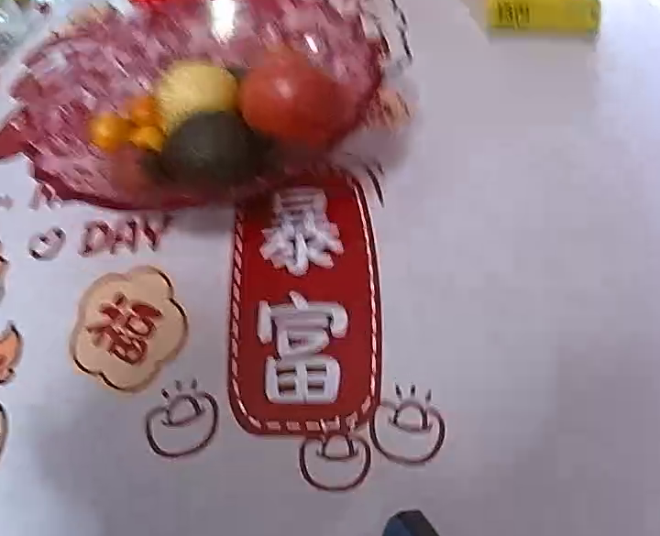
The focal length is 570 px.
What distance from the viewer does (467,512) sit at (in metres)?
0.278

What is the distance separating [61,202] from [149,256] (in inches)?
4.30

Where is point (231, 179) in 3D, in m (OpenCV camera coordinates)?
(-0.059, -0.055, 0.341)

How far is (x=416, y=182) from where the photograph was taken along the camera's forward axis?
40.8 cm

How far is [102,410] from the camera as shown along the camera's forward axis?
31.5 cm

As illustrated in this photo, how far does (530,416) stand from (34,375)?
317 mm

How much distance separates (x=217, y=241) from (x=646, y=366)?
0.305m

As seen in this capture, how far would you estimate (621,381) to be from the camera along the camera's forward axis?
0.318m

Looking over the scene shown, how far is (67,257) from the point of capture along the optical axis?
386mm

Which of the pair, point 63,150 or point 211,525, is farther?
point 63,150

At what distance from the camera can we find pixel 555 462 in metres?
0.292

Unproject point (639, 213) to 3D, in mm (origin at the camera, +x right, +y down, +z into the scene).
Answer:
(246, -51, 392)

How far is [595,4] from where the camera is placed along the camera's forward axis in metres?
0.490

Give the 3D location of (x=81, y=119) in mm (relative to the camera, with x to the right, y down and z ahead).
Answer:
(-197, -130, 421)

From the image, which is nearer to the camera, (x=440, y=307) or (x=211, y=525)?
(x=211, y=525)

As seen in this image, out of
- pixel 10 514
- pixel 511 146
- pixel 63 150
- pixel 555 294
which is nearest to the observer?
pixel 10 514

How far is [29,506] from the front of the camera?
0.279 meters

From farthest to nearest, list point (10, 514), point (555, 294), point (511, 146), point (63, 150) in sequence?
point (511, 146) → point (63, 150) → point (555, 294) → point (10, 514)

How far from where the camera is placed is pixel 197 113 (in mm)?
345

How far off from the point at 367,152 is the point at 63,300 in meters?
0.252

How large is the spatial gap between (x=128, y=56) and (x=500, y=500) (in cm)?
45.3

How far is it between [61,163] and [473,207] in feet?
0.969

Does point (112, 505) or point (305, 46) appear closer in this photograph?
point (112, 505)
